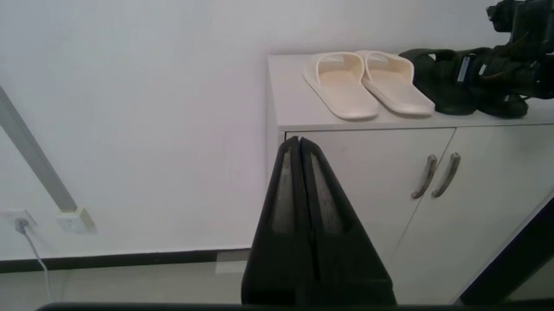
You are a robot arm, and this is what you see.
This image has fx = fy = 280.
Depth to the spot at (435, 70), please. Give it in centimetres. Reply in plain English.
The depth is 42.5 cm.
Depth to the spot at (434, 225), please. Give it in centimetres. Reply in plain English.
The depth is 50.2 cm.
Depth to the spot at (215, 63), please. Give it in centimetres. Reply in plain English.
The depth is 54.4 cm.
